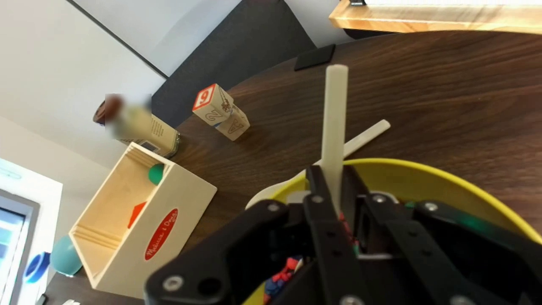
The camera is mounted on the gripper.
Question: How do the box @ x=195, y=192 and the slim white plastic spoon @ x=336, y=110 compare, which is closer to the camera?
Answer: Going with the slim white plastic spoon.

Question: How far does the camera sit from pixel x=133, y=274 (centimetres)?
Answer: I'd estimate 29.9 centimetres.

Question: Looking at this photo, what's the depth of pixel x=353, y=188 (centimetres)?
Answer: It's 14.3 centimetres away.

